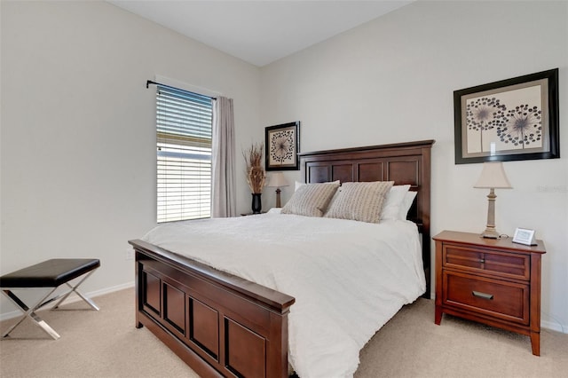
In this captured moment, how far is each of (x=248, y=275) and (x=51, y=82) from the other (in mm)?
2696

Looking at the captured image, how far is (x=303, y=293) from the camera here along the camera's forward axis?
3.85ft

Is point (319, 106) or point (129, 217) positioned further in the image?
point (319, 106)

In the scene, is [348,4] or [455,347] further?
[348,4]

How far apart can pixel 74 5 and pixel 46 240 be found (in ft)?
7.34

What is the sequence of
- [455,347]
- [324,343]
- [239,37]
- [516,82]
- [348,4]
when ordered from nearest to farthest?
[324,343] < [455,347] < [516,82] < [348,4] < [239,37]

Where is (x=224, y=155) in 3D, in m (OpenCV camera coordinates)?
(-0.83, -0.47, 3.85)

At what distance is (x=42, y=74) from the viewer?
2.47 meters

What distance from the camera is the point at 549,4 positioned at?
7.07 ft

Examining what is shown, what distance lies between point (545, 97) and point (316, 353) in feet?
8.46

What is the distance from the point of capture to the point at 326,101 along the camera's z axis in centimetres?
359

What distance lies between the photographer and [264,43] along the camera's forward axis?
3.68 meters

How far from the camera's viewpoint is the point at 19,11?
92.7 inches

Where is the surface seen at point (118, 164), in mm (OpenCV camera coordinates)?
(-1771, -261, 2945)

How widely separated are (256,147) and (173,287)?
9.56 feet

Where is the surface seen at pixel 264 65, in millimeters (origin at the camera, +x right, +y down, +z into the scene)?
(-303, -1968, 4375)

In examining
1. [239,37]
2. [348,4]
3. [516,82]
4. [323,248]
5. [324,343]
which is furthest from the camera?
[239,37]

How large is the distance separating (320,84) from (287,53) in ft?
2.64

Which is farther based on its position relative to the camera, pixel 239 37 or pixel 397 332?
pixel 239 37

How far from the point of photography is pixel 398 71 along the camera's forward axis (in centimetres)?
295

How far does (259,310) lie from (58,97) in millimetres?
2789

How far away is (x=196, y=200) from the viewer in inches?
145

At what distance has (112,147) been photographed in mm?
2896
